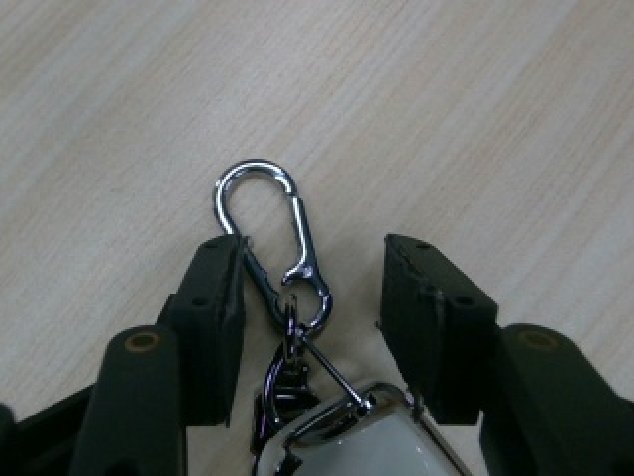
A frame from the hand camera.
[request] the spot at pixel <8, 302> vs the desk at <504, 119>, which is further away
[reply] Looks like the desk at <504, 119>.
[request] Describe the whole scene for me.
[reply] Two black gripper fingers reach in from the lower left and lower right over a pale wood-grain surface. Between and below them is a shiny metal carabiner linked to dark metal hardware and a whitish item with a metal rim. The rest of the surface looks bare.
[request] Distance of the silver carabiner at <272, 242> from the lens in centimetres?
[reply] It's roughly 11.2 cm from the lens.
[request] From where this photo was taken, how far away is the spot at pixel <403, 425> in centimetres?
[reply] The camera is 9.7 cm from the spot at pixel <403, 425>.
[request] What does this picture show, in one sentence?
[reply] A close view of a metal carabiner attached to a whitish, metal-rimmed item on a light wood-grain surface, with black gripper fingers on either side.
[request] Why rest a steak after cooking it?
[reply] So it keeps more of its juices when cut.
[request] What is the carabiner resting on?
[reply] It's on the light wood-grain surface.
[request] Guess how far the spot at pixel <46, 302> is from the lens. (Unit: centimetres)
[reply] Its depth is about 10.3 cm.
